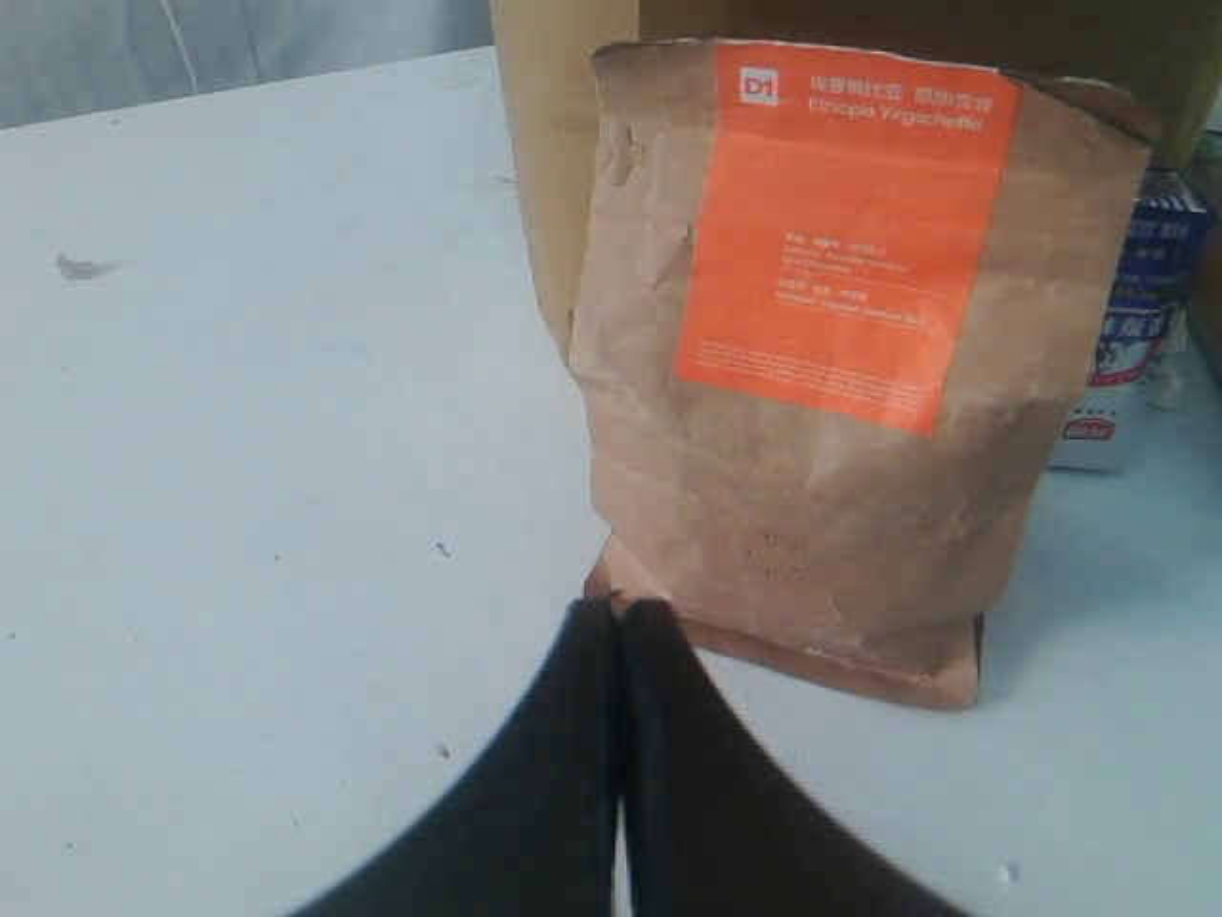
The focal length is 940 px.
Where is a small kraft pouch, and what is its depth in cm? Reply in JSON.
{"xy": [841, 384], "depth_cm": 22.3}
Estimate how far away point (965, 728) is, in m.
0.260
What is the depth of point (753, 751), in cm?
8.3
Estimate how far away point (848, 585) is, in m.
0.247
